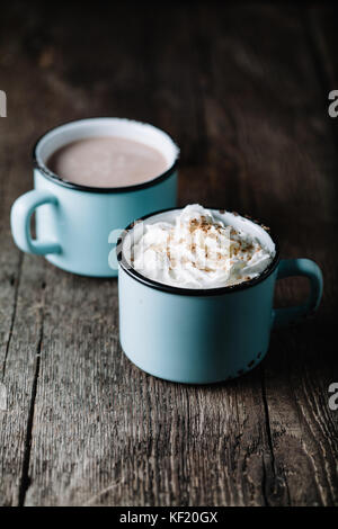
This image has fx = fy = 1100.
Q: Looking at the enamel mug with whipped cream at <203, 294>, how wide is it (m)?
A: 0.096 metres
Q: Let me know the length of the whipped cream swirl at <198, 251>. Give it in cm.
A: 7.7 centimetres
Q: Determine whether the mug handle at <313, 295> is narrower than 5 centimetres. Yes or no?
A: yes
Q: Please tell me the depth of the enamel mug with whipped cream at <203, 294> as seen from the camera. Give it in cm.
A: 57.3 centimetres
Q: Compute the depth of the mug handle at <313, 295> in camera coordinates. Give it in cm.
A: 63.4 centimetres
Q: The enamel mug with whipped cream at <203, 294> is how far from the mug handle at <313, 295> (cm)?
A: 9.0 centimetres
